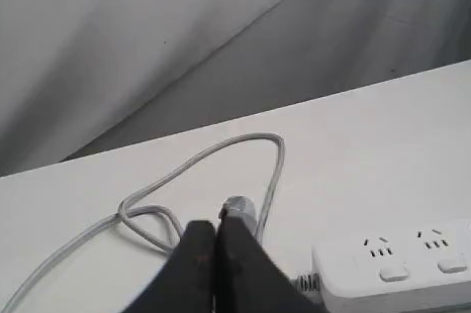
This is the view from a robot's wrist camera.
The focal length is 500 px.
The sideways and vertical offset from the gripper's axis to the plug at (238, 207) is 2.3 cm right and 14.8 cm down.
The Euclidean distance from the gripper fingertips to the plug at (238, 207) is 34.7 cm.
